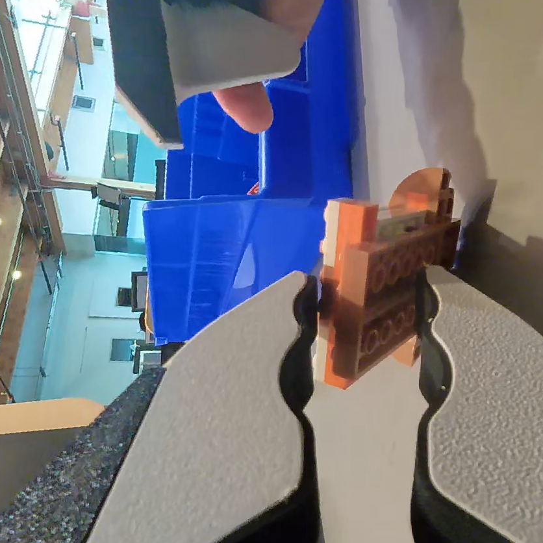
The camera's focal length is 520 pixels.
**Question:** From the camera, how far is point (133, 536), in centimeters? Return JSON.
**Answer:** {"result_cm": 6.8}

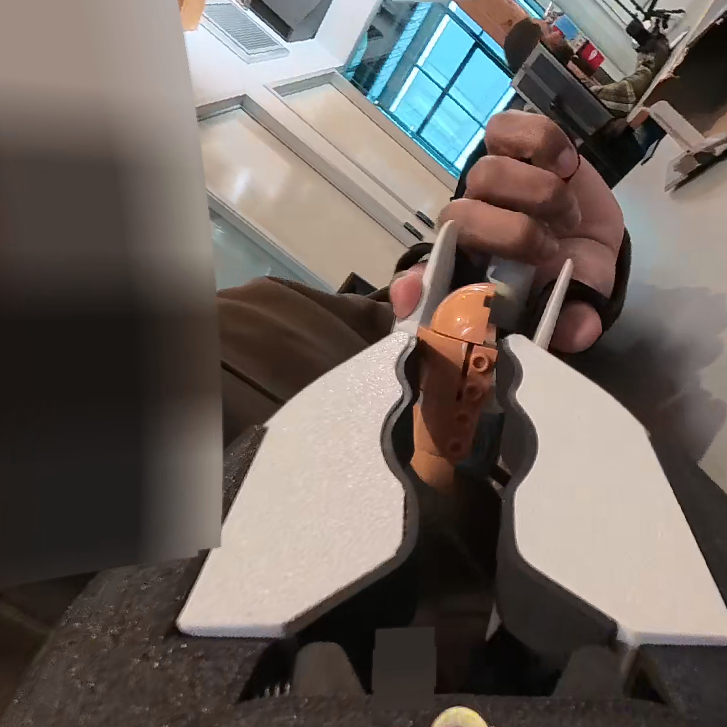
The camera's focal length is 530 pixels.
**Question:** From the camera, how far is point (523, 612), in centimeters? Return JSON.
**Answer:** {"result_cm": 6.9}

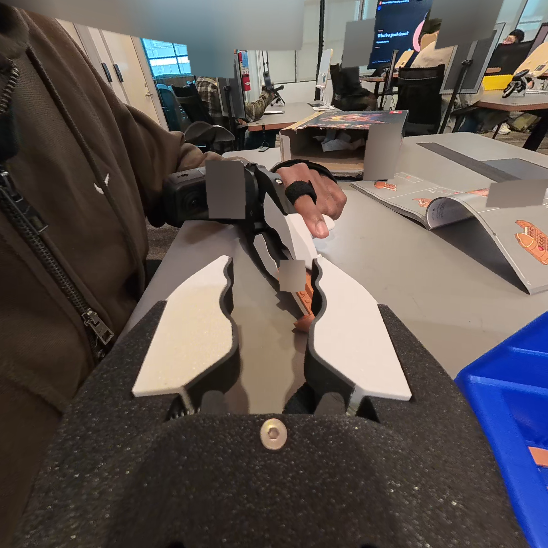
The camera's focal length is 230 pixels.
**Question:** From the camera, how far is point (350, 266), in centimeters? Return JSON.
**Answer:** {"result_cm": 27.7}

